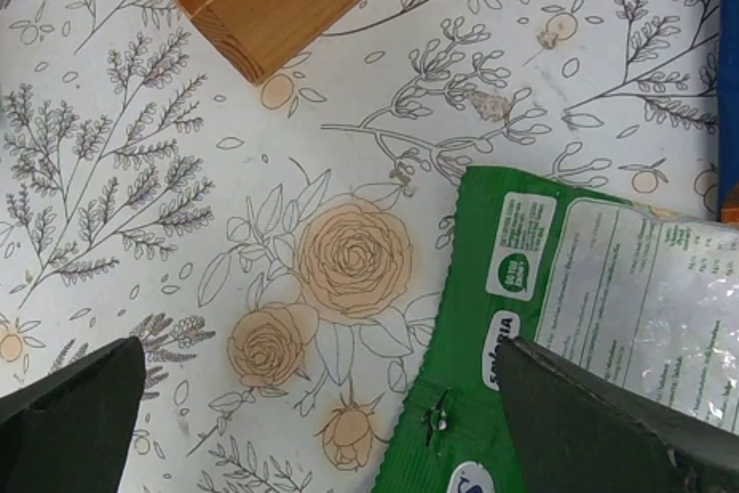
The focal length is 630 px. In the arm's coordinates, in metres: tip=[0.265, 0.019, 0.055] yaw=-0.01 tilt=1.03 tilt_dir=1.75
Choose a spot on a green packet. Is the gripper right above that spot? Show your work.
Green packet: at (691, 313)
Where the gripper would land: (370, 356)
Offset right in the picture ≈ 0.085 m
Offset up in the picture ≈ 0.010 m
Picture right, in the arm's axes = (cos(yaw), sin(yaw)) = (cos(-0.01), sin(-0.01)) = (1.000, -0.010)
Picture up, in the arm's axes = (-sin(yaw), cos(yaw)) = (0.010, 1.000)
Move = offset right × picture right + offset up × picture up = 0.085 × (1.000, -0.010) + 0.010 × (0.010, 1.000) = (0.085, 0.009) m
New position = tip + move = (0.265, 0.019) + (0.085, 0.009) = (0.350, 0.028) m
Length of the move = √(0.085² + 0.009²) = 0.085 m
Lined up (within 0.02 m)? 0.085 ≥ 0.02, so no
